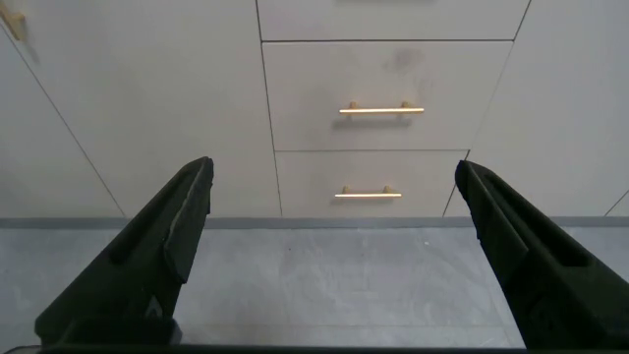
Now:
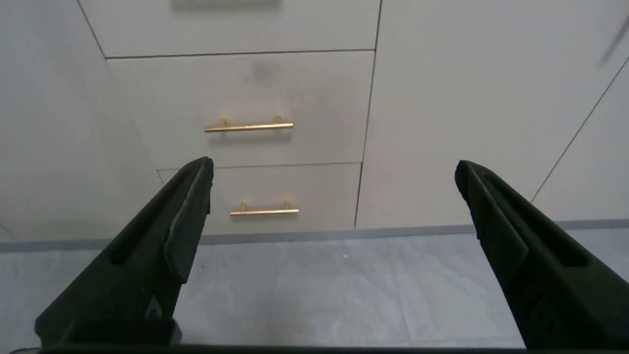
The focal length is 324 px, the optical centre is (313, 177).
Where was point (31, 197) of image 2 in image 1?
[143, 173]
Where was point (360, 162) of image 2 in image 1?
[467, 150]
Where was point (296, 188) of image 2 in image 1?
[396, 174]
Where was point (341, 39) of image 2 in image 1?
[486, 30]
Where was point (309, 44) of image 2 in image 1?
[455, 34]
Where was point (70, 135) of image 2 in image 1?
[203, 112]
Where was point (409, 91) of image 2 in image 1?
[532, 83]
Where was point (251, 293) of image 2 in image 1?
[342, 275]
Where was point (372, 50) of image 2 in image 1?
[511, 40]
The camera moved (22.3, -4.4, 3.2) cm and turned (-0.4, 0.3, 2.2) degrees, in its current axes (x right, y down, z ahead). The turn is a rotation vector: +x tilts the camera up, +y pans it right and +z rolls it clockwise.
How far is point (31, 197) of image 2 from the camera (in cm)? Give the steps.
Same point in image 1: (143, 173)
Lens distortion: small
Without the rotation = (143, 173) rotated by (0.4, -0.3, -2.2) degrees = (141, 177)
Shift in x = 141 - 31 = 110 px
Pixels from centre = 141 - 313 = -172 px
Depth = (focal length * move right - pixels from centre * move ahead) / shift = (324 * 22.3 - (-172) * 3.2) / 110 = (7225.2 - (-550.4)) / 110 = 7775.6 / 110 = 70.7 cm
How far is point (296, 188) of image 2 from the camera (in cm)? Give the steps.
Same point in image 1: (396, 174)
Lens distortion: small
Without the rotation = (396, 174) rotated by (0.4, -0.3, -2.2) degrees = (394, 169)
Shift in x = 394 - 296 = 98 px
Pixels from centre = 394 - 313 = 81 px
Depth = (focal length * move right - pixels from centre * move ahead) / shift = (324 * 22.3 - 81 * 3.2) / 98 = (7225.2 - 259.2) / 98 = 6966 / 98 = 71.1 cm
